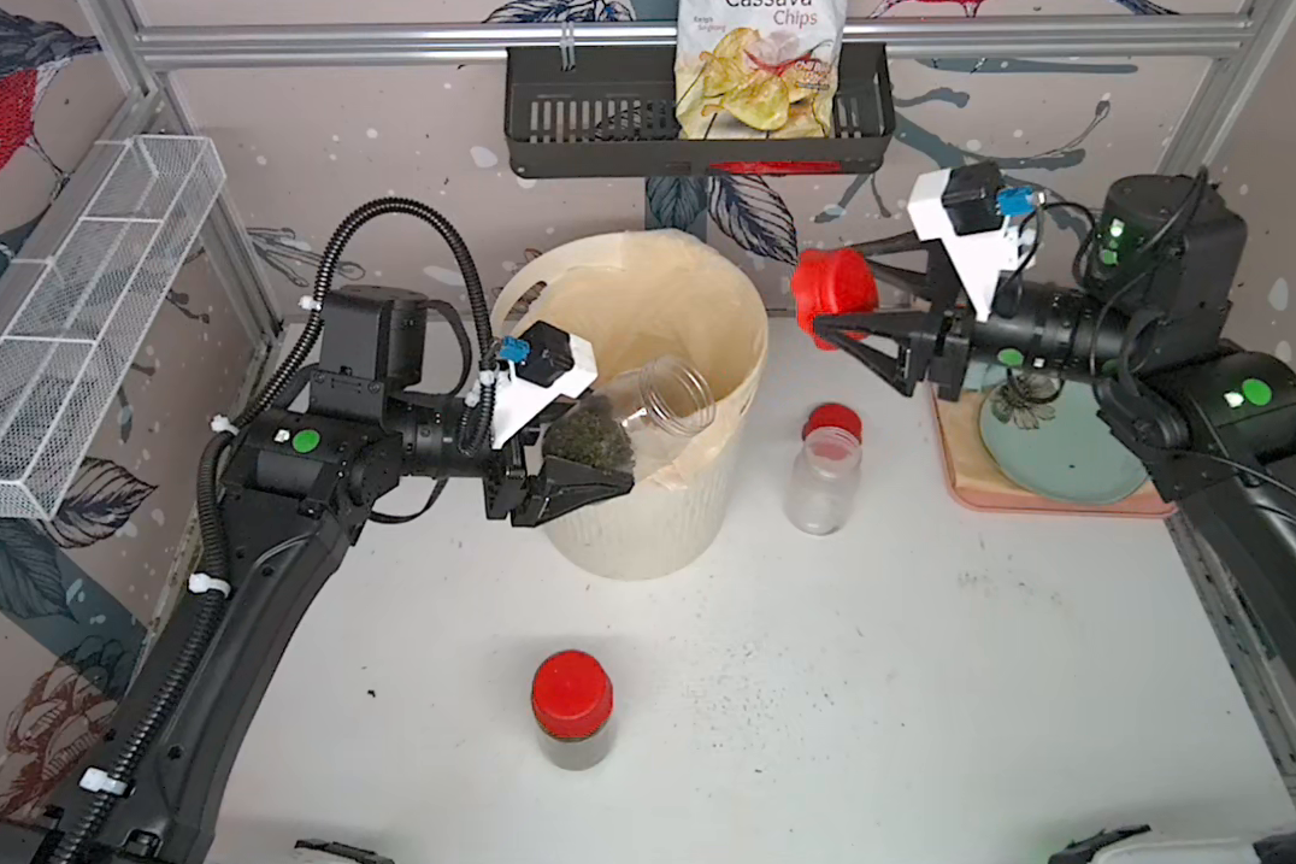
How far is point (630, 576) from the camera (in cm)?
97.3
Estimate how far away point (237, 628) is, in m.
0.446
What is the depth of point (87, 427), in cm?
72.6
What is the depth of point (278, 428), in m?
0.513
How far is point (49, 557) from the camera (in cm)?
84.1
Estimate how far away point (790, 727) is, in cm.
87.2
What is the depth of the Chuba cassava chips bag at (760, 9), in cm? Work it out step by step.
Edges: (675, 9), (844, 9)
True size ≈ 17.1 cm
Apparent size = 844 - 675 = 169 px
Focal length ≈ 880 px
Distance from the camera = focal length * true size / apparent size = 880 * 17.1 / 169 = 89.0 cm
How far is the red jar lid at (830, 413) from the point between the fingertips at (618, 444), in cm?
52.9
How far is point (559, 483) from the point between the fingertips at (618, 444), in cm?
8.4
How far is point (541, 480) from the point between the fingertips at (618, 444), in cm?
9.2
